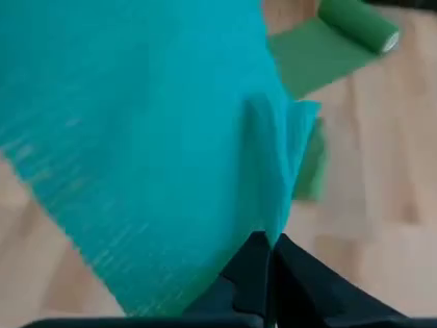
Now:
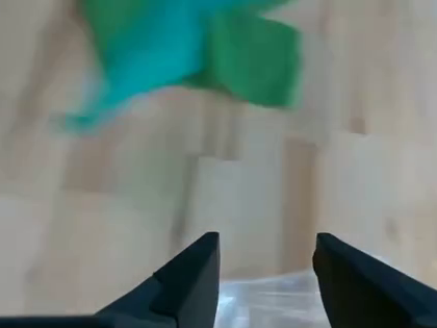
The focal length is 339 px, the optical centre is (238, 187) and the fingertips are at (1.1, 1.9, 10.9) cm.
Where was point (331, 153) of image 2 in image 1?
[377, 249]
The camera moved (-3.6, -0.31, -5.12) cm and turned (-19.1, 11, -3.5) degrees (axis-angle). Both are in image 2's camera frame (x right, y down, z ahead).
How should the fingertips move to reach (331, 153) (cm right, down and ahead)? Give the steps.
In image 1: (377, 249)
Lens distortion: small
With the camera's turn undone = (377, 249) rotated by (19.1, -11, 3.5) degrees = (304, 140)
Disparity in x = 304 - 331 = -27 px
Pixels from centre = 304 - 238 = 66 px
Depth = (focal length × move right - pixels from centre × move ahead) / disparity = (339 × (-3.6) - 66 × (-5.12)) / (-27) = (-1220.4 - (-337.92)) / (-27) = -882.48 / (-27) = 32.7 cm
Right of the camera = (x - centre x) × depth / focal length = (331 - 238) × 32.7 / 339 = 9.0 cm
Down from the camera = (y - centre y) × depth / focal length = (153 - 187) × 32.7 / 339 = -3.3 cm
From the fingertips = (right, down, depth) - fingertips = (9.0, -3.3, 32.7) - (1.1, 1.9, 10.9) = (7.9, -5.2, 21.8) cm
Between the fingers? no
